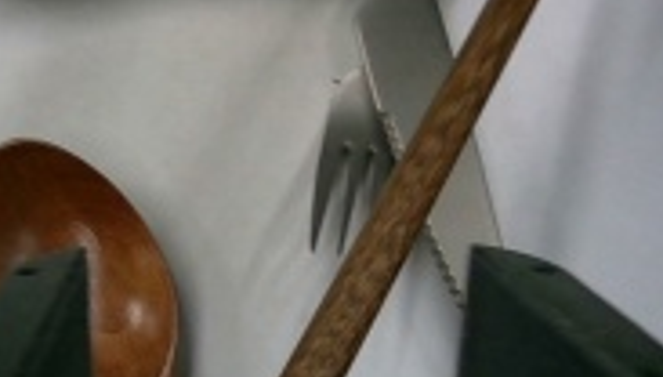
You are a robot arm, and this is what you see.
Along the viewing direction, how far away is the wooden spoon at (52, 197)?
It's roughly 17.0 centimeters from the lens.
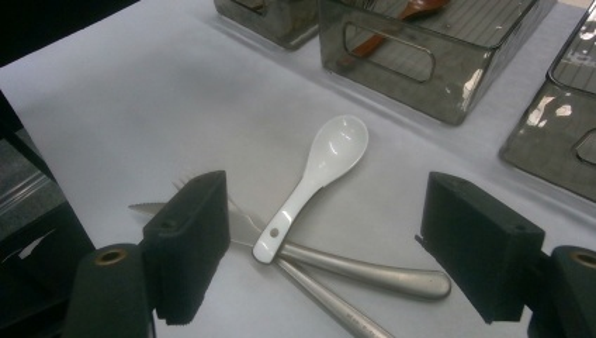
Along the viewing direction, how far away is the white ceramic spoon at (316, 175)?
It's roughly 23.1 centimeters from the lens.
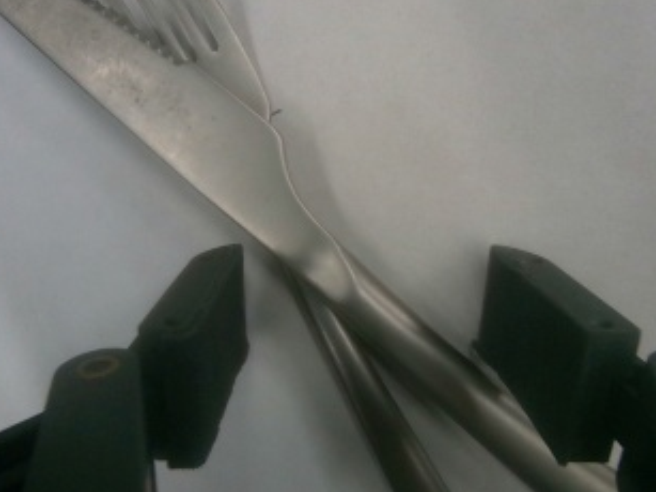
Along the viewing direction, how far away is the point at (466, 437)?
It's roughly 10.6 centimeters from the lens.
